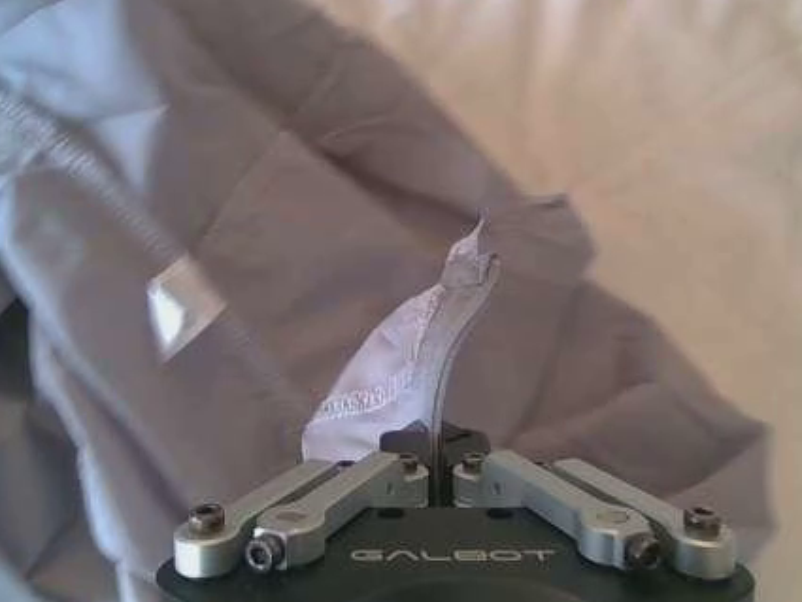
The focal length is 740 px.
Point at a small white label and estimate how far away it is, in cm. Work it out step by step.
Position in the image: (180, 312)
Edge pixels: (155, 279), (197, 335)
Size in the image = sqrt((197 - 155)^2 + (335 - 279)^2) = 70 px
Real size ≈ 2.6 cm
Depth = focal length * real size / size in the image = 740 * 2.6 / 70 = 27.5 cm
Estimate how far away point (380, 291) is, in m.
0.333
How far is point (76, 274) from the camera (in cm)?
26.5
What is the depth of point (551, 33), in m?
0.551
